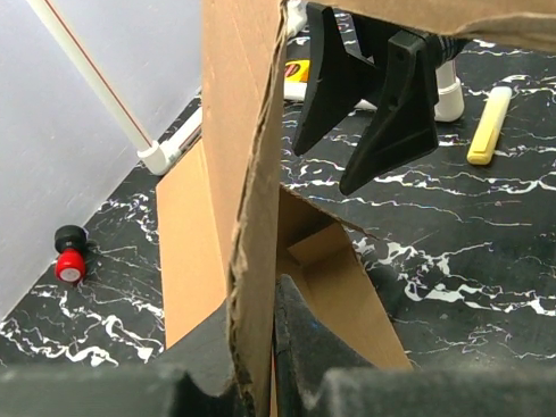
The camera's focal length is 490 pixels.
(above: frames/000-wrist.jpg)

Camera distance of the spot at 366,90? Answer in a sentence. Looking through the camera, the spot at 366,90 is about 0.417 meters away.
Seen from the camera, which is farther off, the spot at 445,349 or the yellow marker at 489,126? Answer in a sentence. Of the pair the spot at 445,349 and the yellow marker at 489,126, the one farther out is the yellow marker at 489,126.
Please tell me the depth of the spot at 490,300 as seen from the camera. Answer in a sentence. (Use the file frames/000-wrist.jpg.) The spot at 490,300 has a depth from the camera of 0.411 meters.
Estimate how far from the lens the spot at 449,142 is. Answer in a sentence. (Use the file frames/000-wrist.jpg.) The estimated depth of the spot at 449,142 from the camera is 0.556 meters.
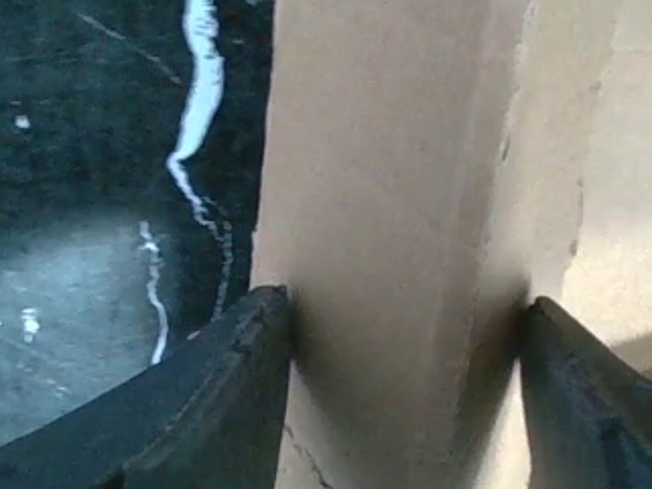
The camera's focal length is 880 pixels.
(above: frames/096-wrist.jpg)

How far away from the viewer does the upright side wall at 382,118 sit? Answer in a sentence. Along the camera's viewing axis, the upright side wall at 382,118 is 0.115 meters out.
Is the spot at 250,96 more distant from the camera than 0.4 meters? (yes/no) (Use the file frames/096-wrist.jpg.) no
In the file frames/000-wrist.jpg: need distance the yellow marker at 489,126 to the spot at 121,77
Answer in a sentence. The straight-line distance between the yellow marker at 489,126 and the spot at 121,77 is 0.529 meters.
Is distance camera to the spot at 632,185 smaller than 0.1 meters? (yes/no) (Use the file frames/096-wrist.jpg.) no
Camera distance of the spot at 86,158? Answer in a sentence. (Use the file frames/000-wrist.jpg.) The camera sees the spot at 86,158 at a depth of 0.719 meters.
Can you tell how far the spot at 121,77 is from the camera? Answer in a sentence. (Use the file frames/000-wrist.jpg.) The range from the camera to the spot at 121,77 is 0.753 meters.
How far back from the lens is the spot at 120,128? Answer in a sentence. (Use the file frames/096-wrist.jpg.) The camera's distance to the spot at 120,128 comes out to 0.186 meters.
